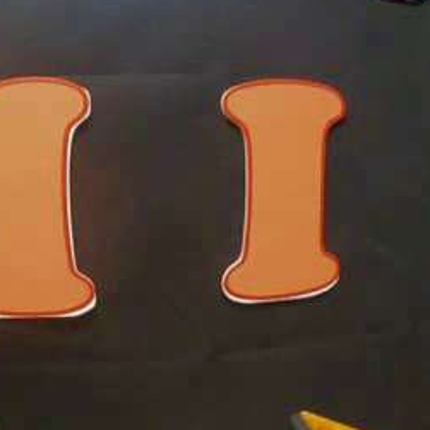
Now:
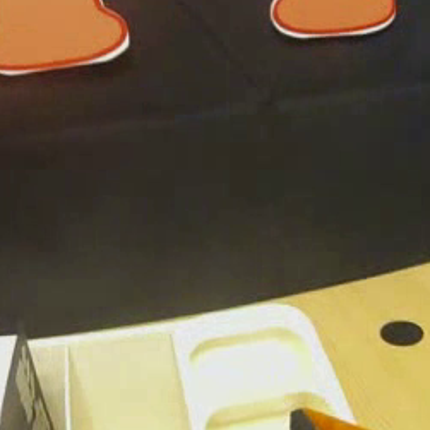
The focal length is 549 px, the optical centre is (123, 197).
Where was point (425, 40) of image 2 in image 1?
[368, 294]
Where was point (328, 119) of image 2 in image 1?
[266, 367]
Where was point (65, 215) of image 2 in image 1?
[26, 429]
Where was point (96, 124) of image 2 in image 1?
[60, 361]
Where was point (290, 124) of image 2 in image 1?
[231, 371]
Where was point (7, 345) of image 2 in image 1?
out of view
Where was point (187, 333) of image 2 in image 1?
out of view
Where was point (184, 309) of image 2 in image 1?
out of view
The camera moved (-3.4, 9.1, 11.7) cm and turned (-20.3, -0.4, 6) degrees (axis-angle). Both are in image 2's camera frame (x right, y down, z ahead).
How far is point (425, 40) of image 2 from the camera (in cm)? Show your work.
Match in image 1: (368, 294)
Lens distortion: too large to triangulate
Depth by eye ~ 58.4 cm
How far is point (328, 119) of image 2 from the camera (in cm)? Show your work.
Match in image 1: (266, 367)
Lens distortion: too large to triangulate
Depth by eye ~ 62.7 cm
